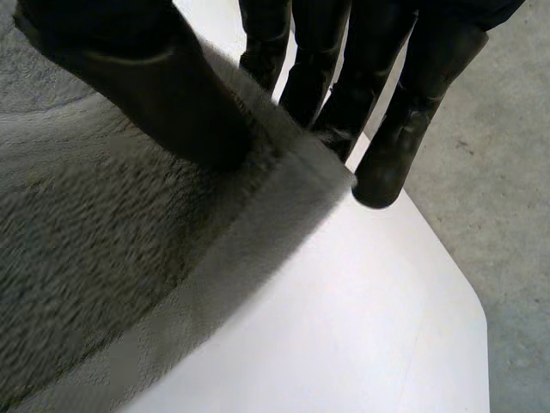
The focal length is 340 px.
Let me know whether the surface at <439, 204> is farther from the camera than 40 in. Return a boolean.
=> False
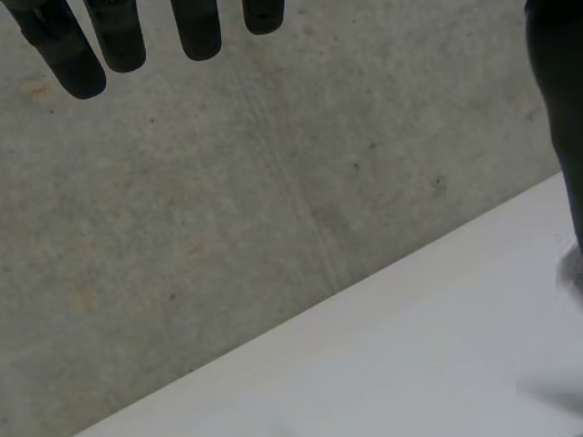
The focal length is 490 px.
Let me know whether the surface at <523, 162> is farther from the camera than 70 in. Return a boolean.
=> False
